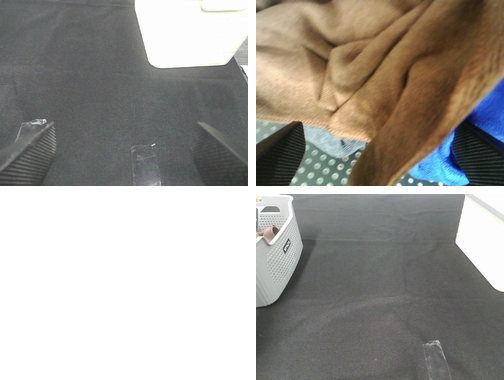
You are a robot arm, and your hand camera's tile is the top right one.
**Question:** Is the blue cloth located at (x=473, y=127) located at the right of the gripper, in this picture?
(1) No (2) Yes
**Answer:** 2

